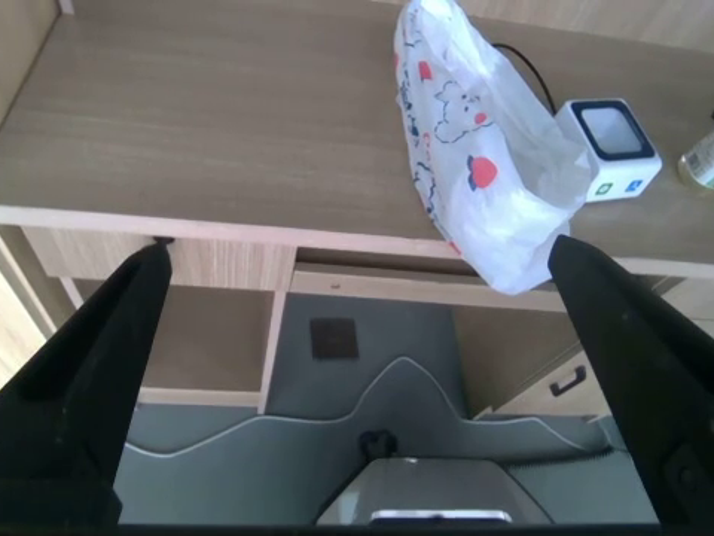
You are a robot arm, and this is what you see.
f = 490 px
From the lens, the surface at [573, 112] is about 61.0 cm away.
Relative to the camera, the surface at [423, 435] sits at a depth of 112.2 cm.
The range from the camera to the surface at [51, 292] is 59.8 cm.
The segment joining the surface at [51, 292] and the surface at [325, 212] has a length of 38.8 cm.
